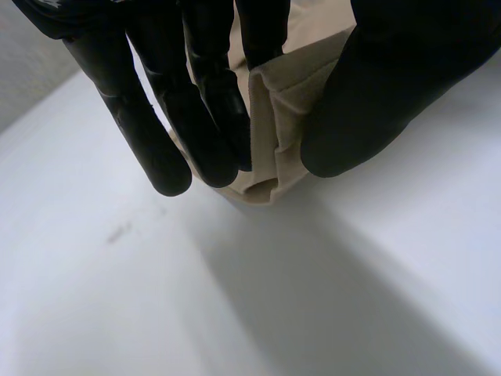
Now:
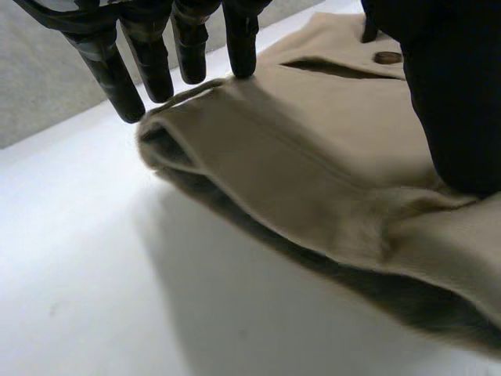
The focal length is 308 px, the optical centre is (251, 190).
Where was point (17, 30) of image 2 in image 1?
out of view
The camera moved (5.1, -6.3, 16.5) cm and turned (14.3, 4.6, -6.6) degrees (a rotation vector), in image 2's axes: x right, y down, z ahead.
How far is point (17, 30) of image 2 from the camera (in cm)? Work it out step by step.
Same point in image 1: out of view, so can't triangulate
Depth by eye ~ 49.7 cm
